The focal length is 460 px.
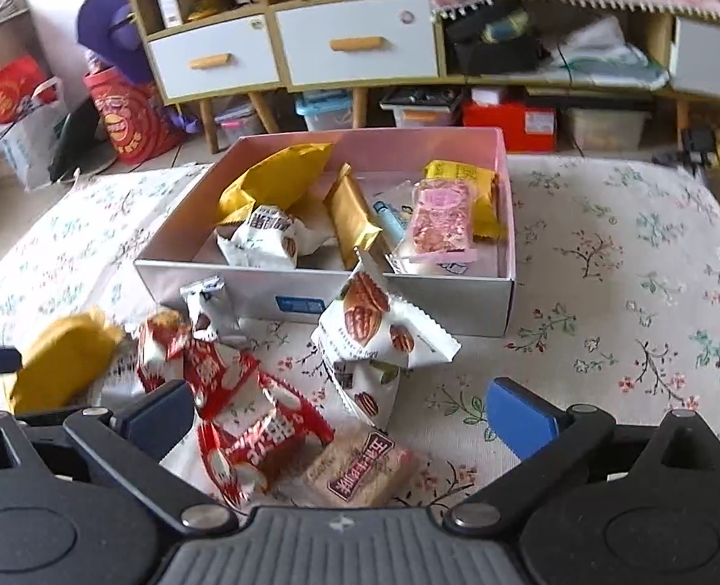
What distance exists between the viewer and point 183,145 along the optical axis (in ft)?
4.397

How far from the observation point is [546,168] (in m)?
0.390

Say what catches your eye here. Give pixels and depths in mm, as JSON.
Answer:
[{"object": "floral tablecloth", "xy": [652, 301], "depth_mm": 261}, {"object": "tan biscuit packet", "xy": [359, 467], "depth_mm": 193}, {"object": "long sideboard", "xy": [356, 36], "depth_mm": 917}, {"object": "white nut packet", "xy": [375, 332], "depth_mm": 208}, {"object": "open box", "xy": [472, 300], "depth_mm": 246}]

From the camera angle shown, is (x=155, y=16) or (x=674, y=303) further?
(x=155, y=16)

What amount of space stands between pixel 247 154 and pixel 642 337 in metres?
0.372

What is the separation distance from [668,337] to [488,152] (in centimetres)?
21.9

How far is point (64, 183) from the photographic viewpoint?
137.4 centimetres

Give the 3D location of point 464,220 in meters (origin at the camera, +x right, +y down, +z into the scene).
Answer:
(0.063, -0.043, 0.268)

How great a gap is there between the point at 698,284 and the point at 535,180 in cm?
17.3

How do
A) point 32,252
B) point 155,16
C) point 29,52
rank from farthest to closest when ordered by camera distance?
point 29,52
point 155,16
point 32,252

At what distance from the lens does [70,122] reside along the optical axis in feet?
3.893

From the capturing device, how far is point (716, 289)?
0.255 meters

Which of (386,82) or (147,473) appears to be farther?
(386,82)

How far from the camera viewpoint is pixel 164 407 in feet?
0.332

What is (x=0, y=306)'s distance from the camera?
36.7cm

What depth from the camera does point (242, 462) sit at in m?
0.198

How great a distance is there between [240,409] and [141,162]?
1.352 m

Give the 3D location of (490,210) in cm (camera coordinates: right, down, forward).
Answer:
(9.4, -5.9, 31.8)
